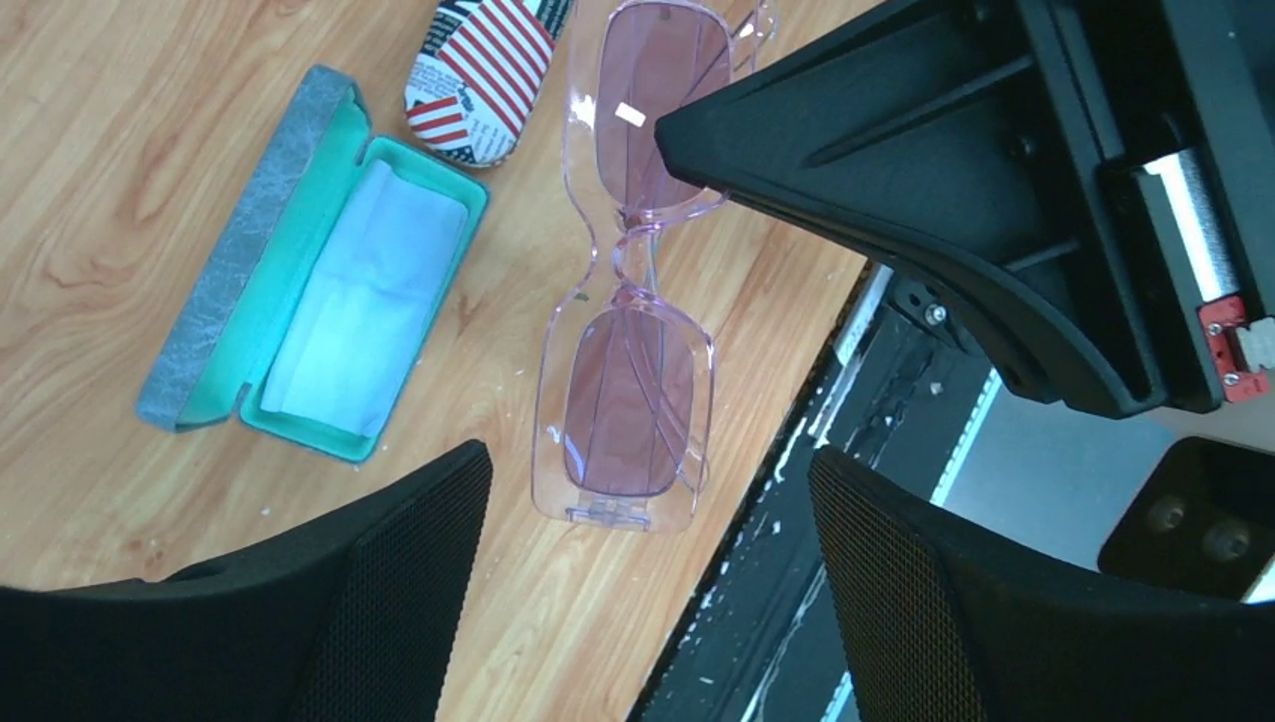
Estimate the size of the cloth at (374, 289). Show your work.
True size ≈ 13.3 cm
Edge pixels: (317, 420), (420, 188)
Apparent size = √((420 − 317)² + (420 − 188)²) = 254 px
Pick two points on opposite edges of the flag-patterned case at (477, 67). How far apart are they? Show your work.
True size ≈ 6.0 cm
Edge pixels: (422, 47), (539, 91)
Apparent size = √((539 − 422)² + (91 − 47)²) = 125 px
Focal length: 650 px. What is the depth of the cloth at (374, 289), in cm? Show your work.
Depth = focal length × true size / apparent size = 650 × 13.3 / 254 = 34.0 cm
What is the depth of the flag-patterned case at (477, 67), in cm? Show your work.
Depth = focal length × true size / apparent size = 650 × 6.0 / 125 = 31.2 cm
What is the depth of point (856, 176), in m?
0.147
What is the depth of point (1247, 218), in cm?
11.6
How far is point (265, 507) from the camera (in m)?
0.331
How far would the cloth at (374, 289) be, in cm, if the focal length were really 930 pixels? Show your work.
Depth = focal length × true size / apparent size = 930 × 13.3 / 254 = 48.7 cm
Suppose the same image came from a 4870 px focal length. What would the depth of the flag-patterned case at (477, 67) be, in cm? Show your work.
Depth = focal length × true size / apparent size = 4870 × 6.0 / 125 = 233.8 cm
